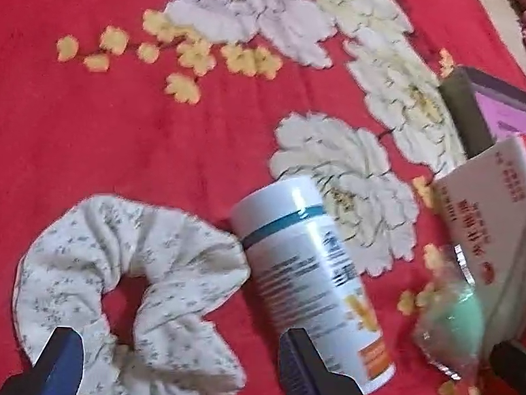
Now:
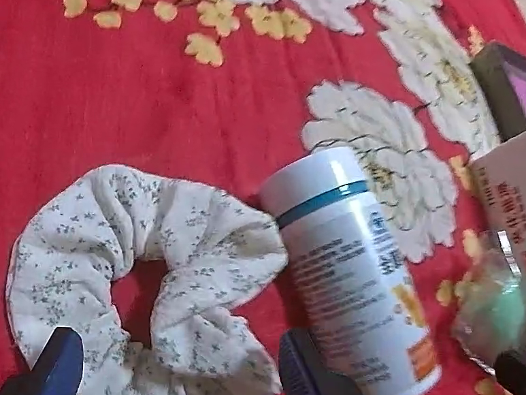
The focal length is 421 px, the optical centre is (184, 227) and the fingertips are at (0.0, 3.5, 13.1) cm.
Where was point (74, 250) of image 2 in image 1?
[70, 268]
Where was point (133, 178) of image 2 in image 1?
[119, 206]
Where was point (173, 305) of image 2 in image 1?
[151, 313]
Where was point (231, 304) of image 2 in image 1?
[201, 311]
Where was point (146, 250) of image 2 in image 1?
[131, 267]
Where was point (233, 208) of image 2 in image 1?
[202, 231]
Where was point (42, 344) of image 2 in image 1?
[42, 346]
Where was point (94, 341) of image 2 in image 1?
[88, 344]
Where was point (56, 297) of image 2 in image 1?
[55, 307]
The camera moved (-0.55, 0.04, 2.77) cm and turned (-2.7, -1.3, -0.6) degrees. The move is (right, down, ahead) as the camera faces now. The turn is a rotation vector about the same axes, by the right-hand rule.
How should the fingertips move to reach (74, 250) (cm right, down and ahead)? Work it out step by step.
In image 1: (70, 268)
Lens distortion: small
Without the rotation = (70, 268) rotated by (2.7, 1.3, 0.6) degrees = (80, 247)
Shift in x = 80 - 74 = 6 px, too small to triangulate
Depth ~ 14.4 cm
Right of the camera = (x - centre x) * depth / focal length = (74 - 184) * 14.4 / 421 = -3.8 cm
Down from the camera = (y - centre y) * depth / focal length = (250 - 227) * 14.4 / 421 = 0.8 cm
Offset = (right, down, depth) - fingertips = (-3.8, 0.8, 14.4) - (0.0, 3.5, 13.1) = (-3.8, -2.7, 1.3) cm
Between the fingers? no
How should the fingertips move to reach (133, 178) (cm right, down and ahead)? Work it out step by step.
In image 1: (119, 206)
Lens distortion: small
Without the rotation = (119, 206) rotated by (2.7, 1.3, 0.6) degrees = (129, 186)
Shift in y = 186 - 178 = 8 px, too small to triangulate
Depth ~ 15.5 cm
Right of the camera = (x - centre x) * depth / focal length = (133 - 184) * 15.5 / 421 = -1.9 cm
Down from the camera = (y - centre y) * depth / focal length = (178 - 227) * 15.5 / 421 = -1.8 cm
Offset = (right, down, depth) - fingertips = (-1.9, -1.8, 15.5) - (0.0, 3.5, 13.1) = (-1.9, -5.3, 2.4) cm
Between the fingers? no
